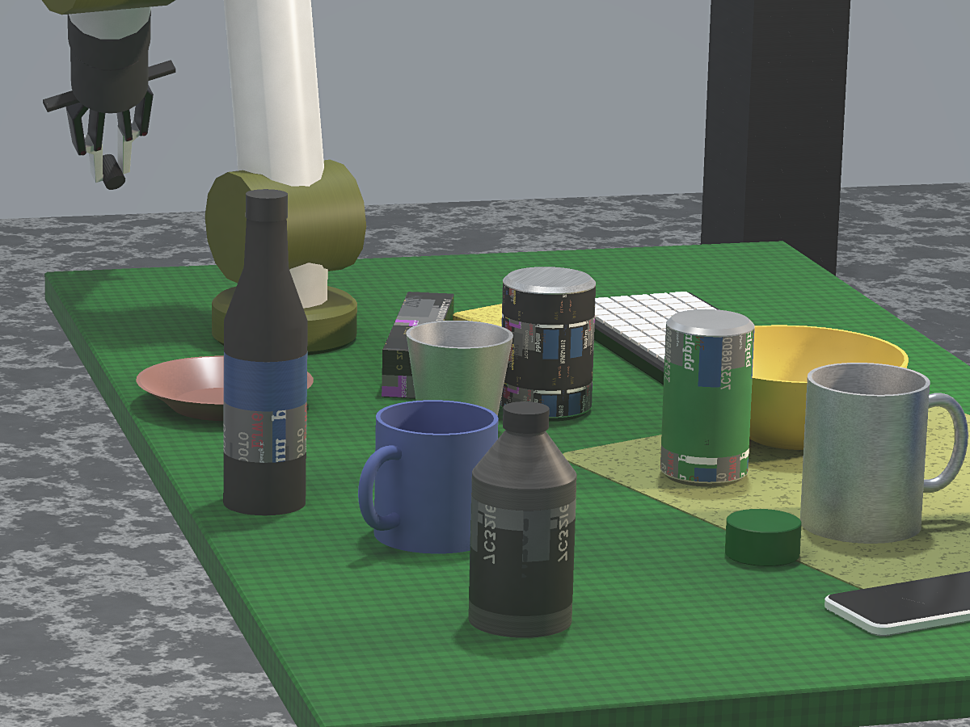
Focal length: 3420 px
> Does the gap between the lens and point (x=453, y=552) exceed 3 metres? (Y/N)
N
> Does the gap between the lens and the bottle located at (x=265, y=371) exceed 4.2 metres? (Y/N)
N
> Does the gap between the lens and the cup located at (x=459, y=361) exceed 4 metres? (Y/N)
N
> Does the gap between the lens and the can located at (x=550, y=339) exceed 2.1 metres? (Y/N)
Y
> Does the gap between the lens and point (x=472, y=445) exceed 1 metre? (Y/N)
Y
